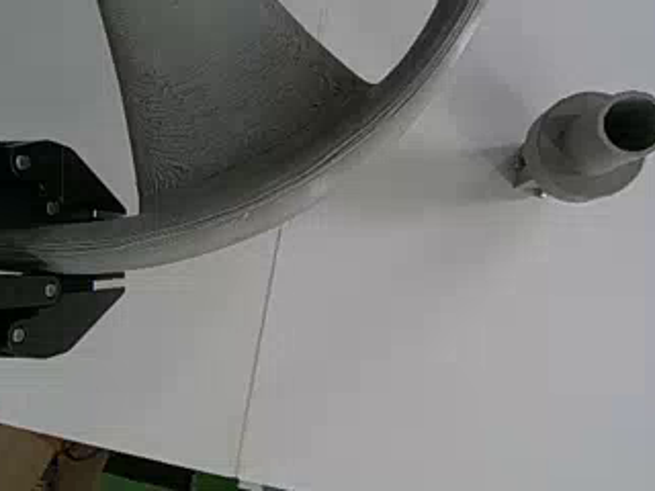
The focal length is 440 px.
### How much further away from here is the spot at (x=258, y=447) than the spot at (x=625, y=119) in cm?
8.3 cm

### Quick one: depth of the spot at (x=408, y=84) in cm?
12.4 cm

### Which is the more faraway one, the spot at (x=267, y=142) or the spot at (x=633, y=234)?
The spot at (x=633, y=234)

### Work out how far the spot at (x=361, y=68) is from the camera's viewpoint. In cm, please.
37.1 cm

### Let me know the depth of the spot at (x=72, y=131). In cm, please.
37.4 cm

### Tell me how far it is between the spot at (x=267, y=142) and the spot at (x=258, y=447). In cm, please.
29.1 cm

